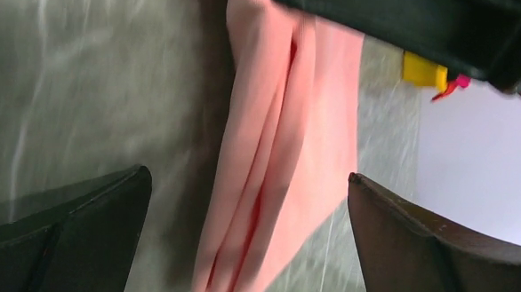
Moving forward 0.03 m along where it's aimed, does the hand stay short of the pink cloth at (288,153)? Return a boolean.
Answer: false
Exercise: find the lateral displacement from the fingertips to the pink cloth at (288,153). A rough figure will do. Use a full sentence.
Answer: Compared with the fingertips, the pink cloth at (288,153) sits off to the side by 0.02 m to the right.
